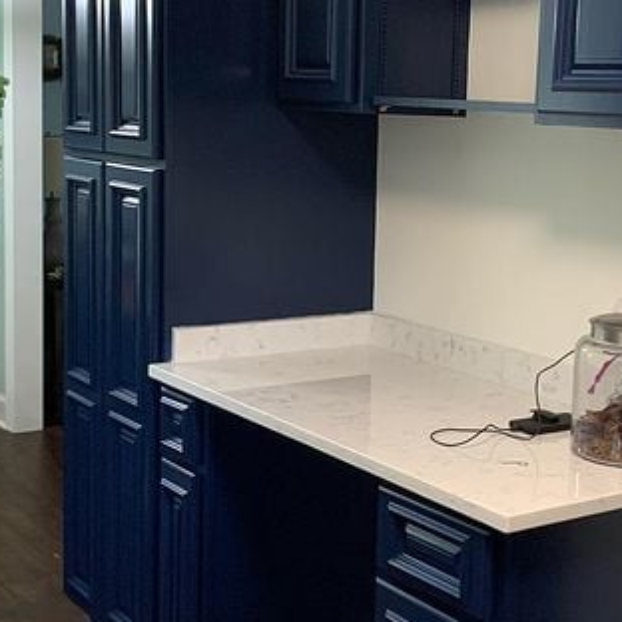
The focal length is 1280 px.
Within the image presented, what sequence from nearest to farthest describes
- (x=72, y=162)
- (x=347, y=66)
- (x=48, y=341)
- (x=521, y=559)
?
(x=521, y=559)
(x=347, y=66)
(x=72, y=162)
(x=48, y=341)

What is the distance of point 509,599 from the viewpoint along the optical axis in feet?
7.17

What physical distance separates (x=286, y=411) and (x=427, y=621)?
63 cm

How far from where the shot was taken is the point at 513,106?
258 centimetres

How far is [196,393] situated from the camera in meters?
3.05

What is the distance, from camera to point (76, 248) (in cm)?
362

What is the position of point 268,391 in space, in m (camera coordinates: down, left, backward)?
(0.19, 0.10, -3.00)

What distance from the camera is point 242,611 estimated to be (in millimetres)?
3176

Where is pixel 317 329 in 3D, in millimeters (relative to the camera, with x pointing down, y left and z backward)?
(51, -20, -3481)

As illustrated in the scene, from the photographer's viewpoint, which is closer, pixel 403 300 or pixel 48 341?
pixel 403 300

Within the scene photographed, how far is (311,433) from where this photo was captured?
2.63 meters

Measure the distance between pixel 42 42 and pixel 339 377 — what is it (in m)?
3.34

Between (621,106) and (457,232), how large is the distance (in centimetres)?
100

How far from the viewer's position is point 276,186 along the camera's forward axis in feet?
10.9

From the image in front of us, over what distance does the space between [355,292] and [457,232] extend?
16.4 inches

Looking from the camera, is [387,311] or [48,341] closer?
[387,311]

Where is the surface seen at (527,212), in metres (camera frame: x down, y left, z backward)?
(-0.23, -0.51, -3.01)

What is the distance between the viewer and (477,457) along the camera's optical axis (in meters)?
2.44

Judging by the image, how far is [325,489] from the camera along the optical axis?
10.6 ft

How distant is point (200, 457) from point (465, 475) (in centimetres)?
96

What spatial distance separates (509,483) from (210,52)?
1.43 m

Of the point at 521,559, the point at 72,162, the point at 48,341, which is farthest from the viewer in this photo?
the point at 48,341
